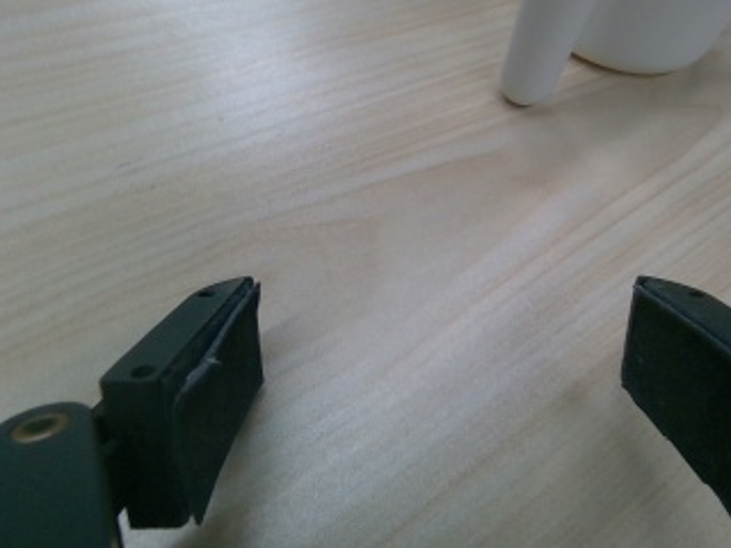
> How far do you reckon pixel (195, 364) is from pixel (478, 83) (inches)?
roughly 5.3 in
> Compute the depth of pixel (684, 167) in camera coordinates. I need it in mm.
Approximately 150 mm.
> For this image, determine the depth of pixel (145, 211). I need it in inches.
It's 4.9 in away.
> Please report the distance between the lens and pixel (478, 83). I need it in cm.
Estimated at 16.3 cm.
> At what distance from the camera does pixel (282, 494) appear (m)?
Depth: 0.094 m.
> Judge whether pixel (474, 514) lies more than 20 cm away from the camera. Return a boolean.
false
